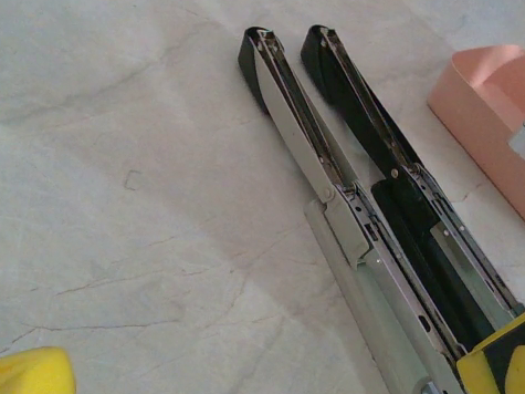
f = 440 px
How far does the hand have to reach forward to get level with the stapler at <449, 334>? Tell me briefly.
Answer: 9.9 cm in the pointing direction.
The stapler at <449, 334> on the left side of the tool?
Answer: Nope.
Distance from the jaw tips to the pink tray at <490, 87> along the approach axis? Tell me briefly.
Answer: Around 37.2 cm forward.
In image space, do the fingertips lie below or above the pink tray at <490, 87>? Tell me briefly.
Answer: The fingertips appear below the pink tray at <490, 87> in the picture.
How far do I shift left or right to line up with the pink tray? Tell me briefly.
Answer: Best guess: 20.4 cm right.
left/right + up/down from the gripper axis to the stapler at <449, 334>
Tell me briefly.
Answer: Go 8.1 cm right and 8.1 cm down.
